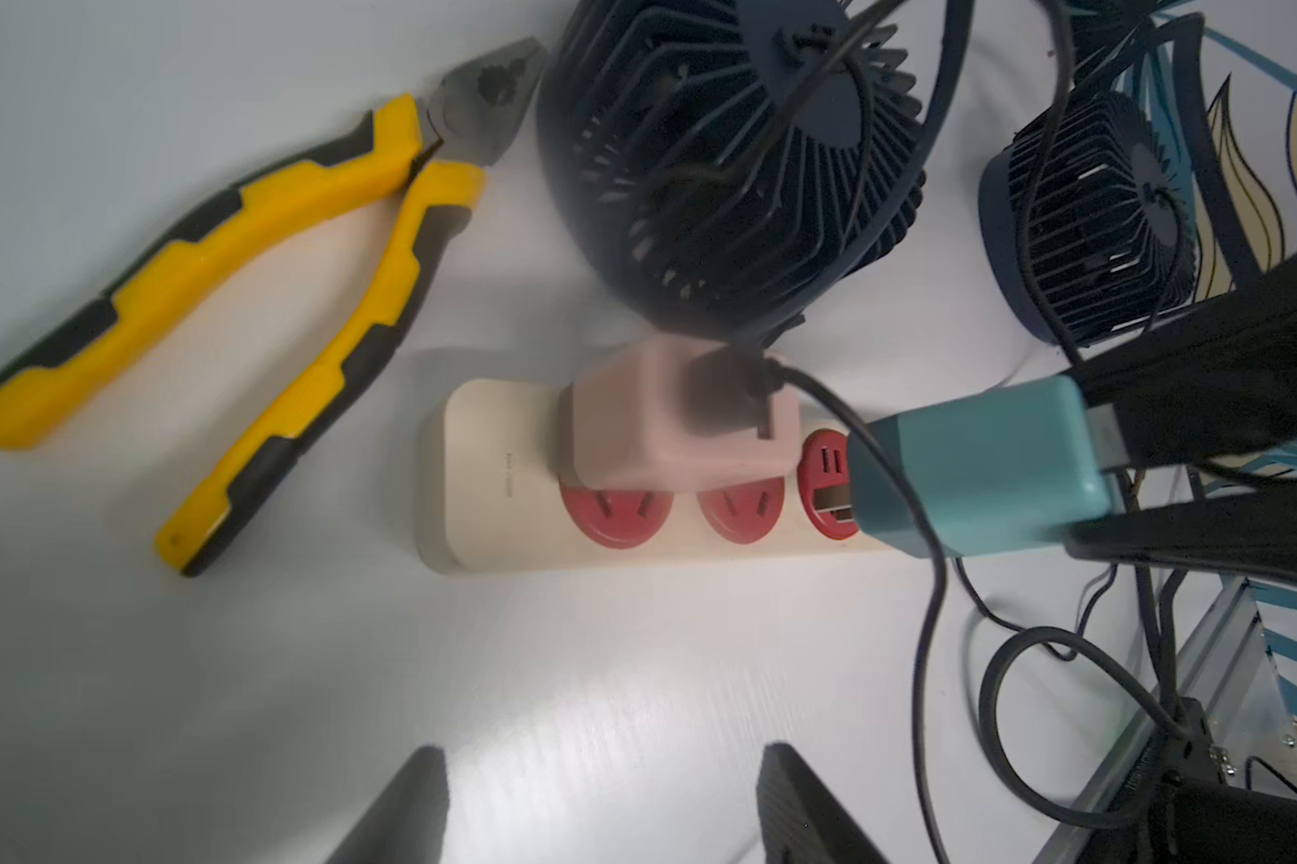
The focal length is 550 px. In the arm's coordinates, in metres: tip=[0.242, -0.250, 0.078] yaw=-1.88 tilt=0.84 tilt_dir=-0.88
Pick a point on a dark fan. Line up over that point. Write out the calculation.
Dark fan: at (686, 50)
Going straight down, the gripper lands at: (477, 699)
Error right in the picture ≈ 0.029 m
Error up in the picture ≈ 0.156 m
Picture right, in the arm's axes = (cos(yaw), sin(yaw)) = (cos(-1.88), sin(-1.88)) = (-0.304, -0.953)
Picture up, in the arm's axes = (-sin(yaw), cos(yaw)) = (0.953, -0.304)
Move = error right · picture right + error up · picture up = 0.029 · (-0.304, -0.953) + 0.156 · (0.953, -0.304) = (0.140, -0.075) m
Target = tip + move = (0.242, -0.250) + (0.140, -0.075) = (0.382, -0.325) m
Distance to move = √(0.140² + (-0.075)²) = 0.159 m
Lined up already (within 0.02 m)? 0.159 ≥ 0.02, so no
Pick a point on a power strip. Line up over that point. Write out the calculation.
Power strip: at (496, 521)
Going straight down, the gripper lands at: (477, 699)
Error right in the picture ≈ -0.006 m (measured parallel to the ground, though from here the point appears right of the landing spot)
Error up in the picture ≈ 0.042 m
Picture right, in the arm's axes = (cos(yaw), sin(yaw)) = (cos(-1.88), sin(-1.88)) = (-0.304, -0.953)
Picture up, in the arm's axes = (-sin(yaw), cos(yaw)) = (0.953, -0.304)
Move = error right · picture right + error up · picture up = -0.006 · (-0.304, -0.953) + 0.042 · (0.953, -0.304) = (0.042, -0.007) m
Target = tip + move = (0.242, -0.250) + (0.042, -0.007) = (0.284, -0.257) m
Distance to move = √(0.042² + (-0.007)²) = 0.043 m
Lined up already (within 0.02 m)? 0.043 ≥ 0.02, so no
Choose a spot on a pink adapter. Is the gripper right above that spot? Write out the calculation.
Pink adapter: at (664, 423)
Going straight down, the gripper lands at: (477, 699)
Error right in the picture ≈ 0.007 m
Error up in the picture ≈ 0.056 m
Picture right, in the arm's axes = (cos(yaw), sin(yaw)) = (cos(-1.88), sin(-1.88)) = (-0.304, -0.953)
Picture up, in the arm's axes = (-sin(yaw), cos(yaw)) = (0.953, -0.304)
Move = error right · picture right + error up · picture up = 0.007 · (-0.304, -0.953) + 0.056 · (0.953, -0.304) = (0.051, -0.024) m
Target = tip + move = (0.242, -0.250) + (0.051, -0.024) = (0.293, -0.274) m
Distance to move = √(0.051² + (-0.024)²) = 0.056 m
Lined up (within 0.02 m)? 0.056 ≥ 0.02, so no
